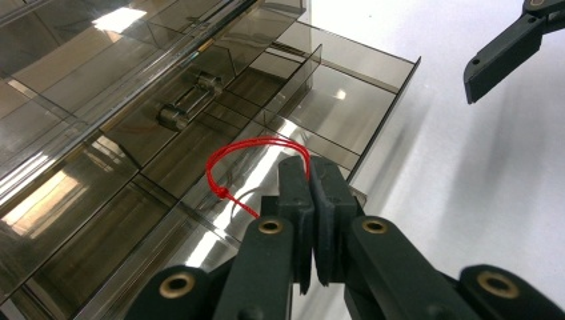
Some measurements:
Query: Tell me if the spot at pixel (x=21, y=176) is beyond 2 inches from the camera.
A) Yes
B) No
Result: A
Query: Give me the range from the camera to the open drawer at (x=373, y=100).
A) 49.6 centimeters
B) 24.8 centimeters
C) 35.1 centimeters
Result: B
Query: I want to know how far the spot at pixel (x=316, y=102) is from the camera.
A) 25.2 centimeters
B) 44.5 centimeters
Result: A
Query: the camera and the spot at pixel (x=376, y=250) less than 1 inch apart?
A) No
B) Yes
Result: A
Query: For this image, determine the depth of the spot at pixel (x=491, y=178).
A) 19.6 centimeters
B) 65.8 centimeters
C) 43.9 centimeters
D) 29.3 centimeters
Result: A
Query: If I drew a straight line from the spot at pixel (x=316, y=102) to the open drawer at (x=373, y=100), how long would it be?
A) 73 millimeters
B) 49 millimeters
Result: B
